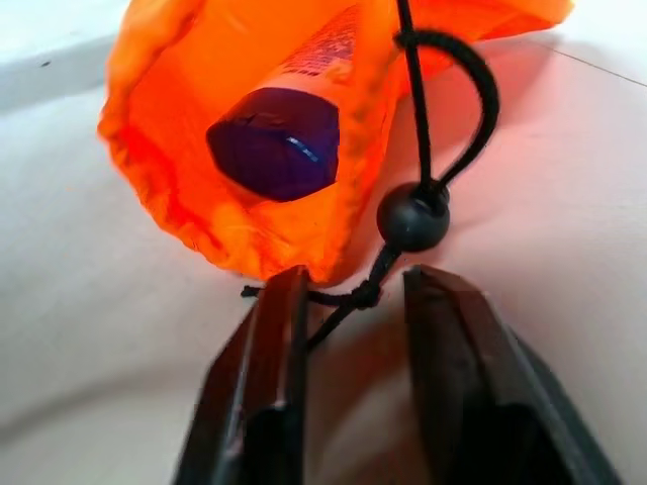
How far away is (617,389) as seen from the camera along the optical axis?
0.264 ft

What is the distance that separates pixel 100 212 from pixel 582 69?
0.658ft

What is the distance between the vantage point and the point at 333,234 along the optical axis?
9.1 centimetres

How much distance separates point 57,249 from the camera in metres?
0.127

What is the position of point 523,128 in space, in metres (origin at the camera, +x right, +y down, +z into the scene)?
(0.074, -0.041, 0.142)

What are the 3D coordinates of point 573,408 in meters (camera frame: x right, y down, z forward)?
(0.041, 0.026, 0.062)

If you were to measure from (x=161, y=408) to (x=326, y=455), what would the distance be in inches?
1.48

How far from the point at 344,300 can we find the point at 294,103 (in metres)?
0.056

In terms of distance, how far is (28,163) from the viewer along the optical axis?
16.3 centimetres

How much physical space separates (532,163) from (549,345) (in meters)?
0.066

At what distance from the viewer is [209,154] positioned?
11.7cm

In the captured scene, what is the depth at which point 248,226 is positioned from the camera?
0.341 ft

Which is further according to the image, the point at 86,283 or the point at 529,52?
the point at 529,52

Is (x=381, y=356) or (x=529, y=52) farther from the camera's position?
(x=529, y=52)

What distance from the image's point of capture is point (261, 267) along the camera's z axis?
101 millimetres

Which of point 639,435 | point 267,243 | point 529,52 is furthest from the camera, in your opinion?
point 529,52

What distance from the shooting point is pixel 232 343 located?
0.071 m

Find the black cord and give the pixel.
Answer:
[344, 304]
